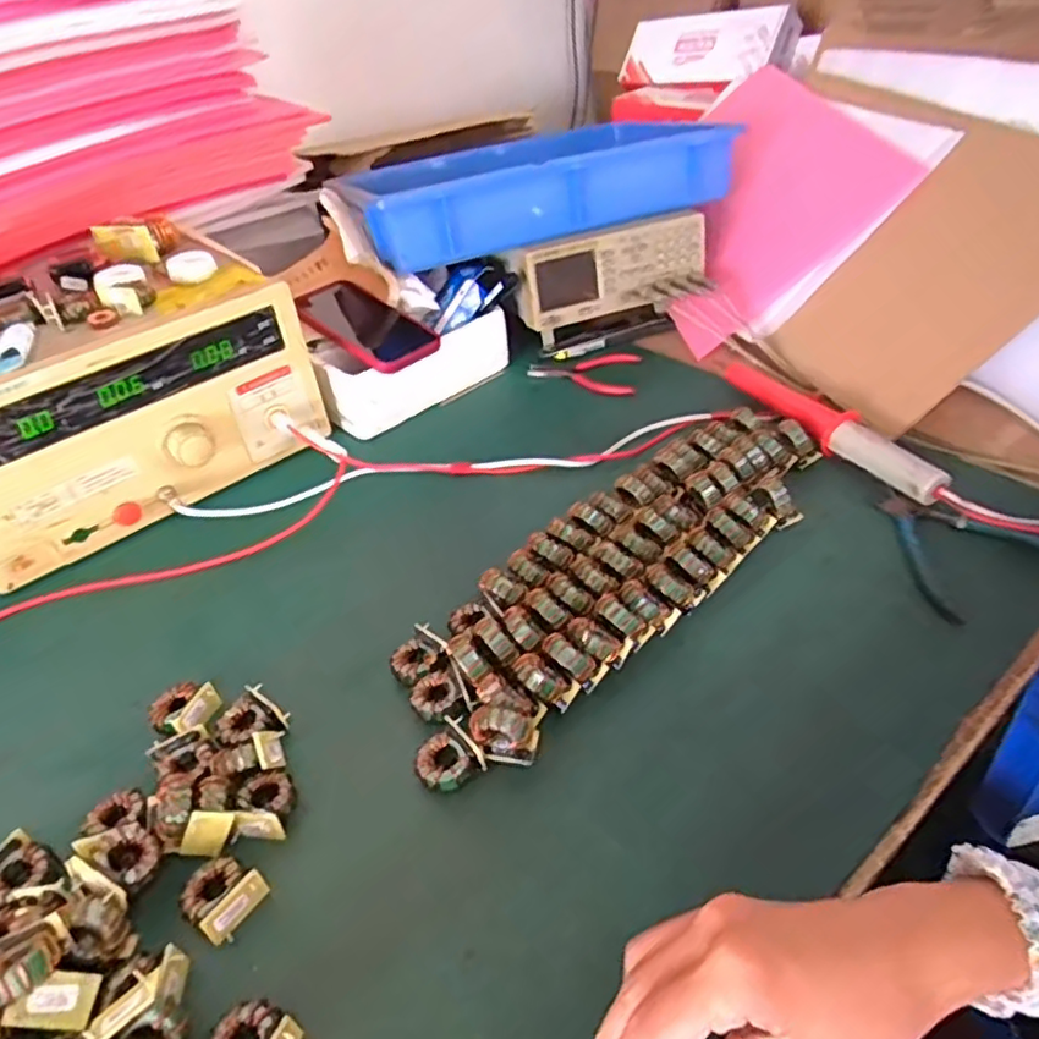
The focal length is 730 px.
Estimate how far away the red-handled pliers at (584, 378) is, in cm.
80.8
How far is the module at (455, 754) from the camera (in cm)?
44.5
